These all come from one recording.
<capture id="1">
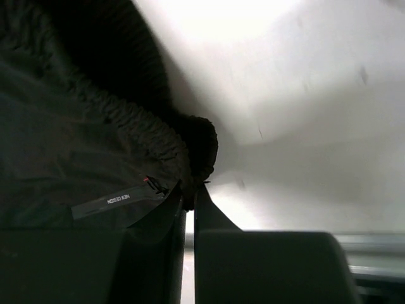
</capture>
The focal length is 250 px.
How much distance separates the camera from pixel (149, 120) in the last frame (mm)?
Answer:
147
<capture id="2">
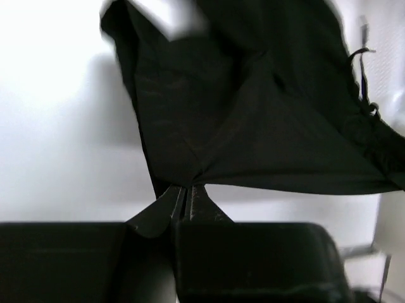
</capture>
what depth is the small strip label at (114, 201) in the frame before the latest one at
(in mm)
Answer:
224
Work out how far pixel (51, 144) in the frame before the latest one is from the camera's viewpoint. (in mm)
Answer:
215
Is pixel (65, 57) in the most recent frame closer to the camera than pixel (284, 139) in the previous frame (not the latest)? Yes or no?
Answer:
No.
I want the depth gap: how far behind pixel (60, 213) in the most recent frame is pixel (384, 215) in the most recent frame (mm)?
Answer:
369
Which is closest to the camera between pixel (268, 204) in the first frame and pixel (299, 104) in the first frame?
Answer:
pixel (299, 104) in the first frame
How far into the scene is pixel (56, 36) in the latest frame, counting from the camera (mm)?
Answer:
347
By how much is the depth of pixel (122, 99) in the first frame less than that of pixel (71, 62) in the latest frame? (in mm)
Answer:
207
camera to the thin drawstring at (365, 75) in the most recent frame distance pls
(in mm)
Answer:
585
